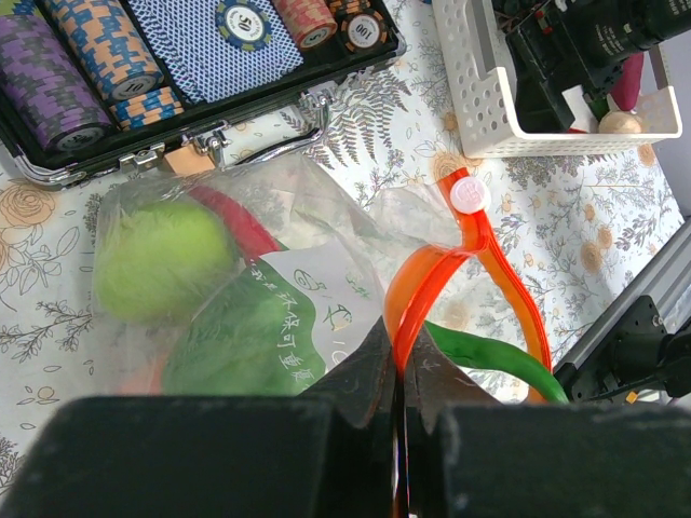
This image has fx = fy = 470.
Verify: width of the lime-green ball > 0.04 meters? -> Yes
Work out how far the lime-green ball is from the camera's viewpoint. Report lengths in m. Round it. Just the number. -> 0.25
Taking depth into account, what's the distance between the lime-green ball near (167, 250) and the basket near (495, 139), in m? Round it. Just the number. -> 0.29
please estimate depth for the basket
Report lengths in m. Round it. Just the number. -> 0.43
